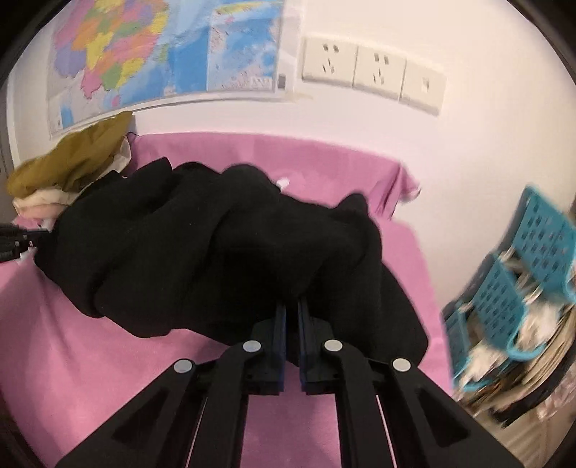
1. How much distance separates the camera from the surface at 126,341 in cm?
14.4 cm
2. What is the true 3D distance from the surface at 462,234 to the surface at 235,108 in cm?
57.0 cm
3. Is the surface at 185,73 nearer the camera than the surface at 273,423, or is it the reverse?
The surface at 273,423
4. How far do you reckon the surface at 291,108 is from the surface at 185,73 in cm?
22.7 cm
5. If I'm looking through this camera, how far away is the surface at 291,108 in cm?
32.9 cm
